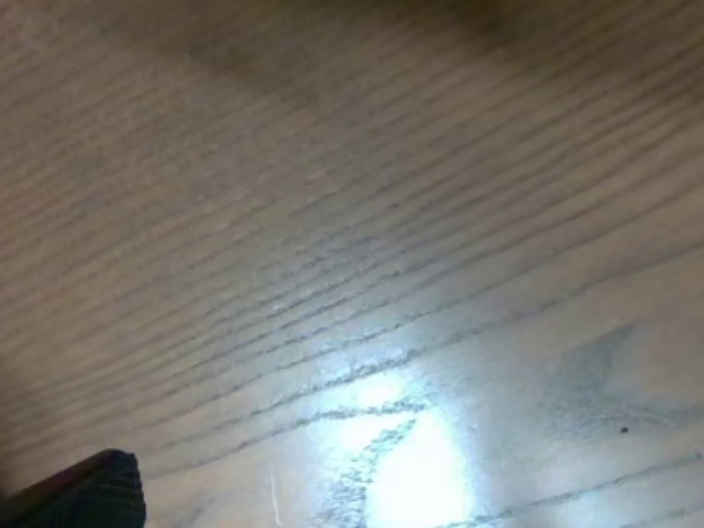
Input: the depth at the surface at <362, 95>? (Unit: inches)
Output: Approx. 7.1 inches.
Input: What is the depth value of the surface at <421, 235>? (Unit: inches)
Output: Approx. 7.5 inches.
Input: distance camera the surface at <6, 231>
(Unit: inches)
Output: Approx. 8.1 inches.
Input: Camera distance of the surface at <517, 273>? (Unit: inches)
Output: Approx. 7.4 inches.
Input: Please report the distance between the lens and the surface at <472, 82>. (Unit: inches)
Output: Approx. 6.9 inches.
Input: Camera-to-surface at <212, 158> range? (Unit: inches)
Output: Approx. 7.5 inches.
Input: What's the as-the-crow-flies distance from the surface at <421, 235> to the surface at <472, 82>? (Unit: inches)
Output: Approx. 1.9 inches.
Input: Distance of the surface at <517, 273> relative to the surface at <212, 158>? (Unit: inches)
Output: Approx. 3.9 inches.
